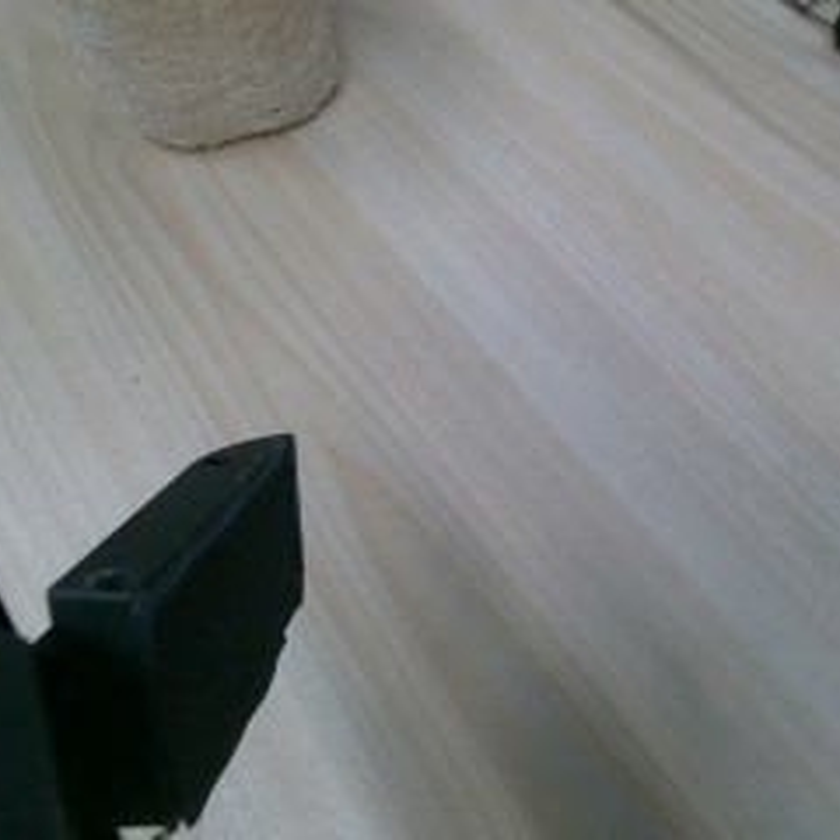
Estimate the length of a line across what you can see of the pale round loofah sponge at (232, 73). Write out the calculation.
Actual size ≈ 5.6 cm
Opposite edges: (96, 73), (337, 73)
Apparent size = 337 - 96 = 241 px
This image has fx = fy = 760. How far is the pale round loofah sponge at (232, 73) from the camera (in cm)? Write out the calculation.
Depth = focal length * actual size / apparent size = 760 * 5.6 / 241 = 17.7 cm
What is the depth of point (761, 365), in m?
0.169
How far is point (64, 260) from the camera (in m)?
0.180
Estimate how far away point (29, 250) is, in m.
0.181
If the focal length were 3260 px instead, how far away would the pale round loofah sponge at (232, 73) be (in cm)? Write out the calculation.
Depth = focal length * actual size / apparent size = 3260 * 5.6 / 241 = 75.8 cm
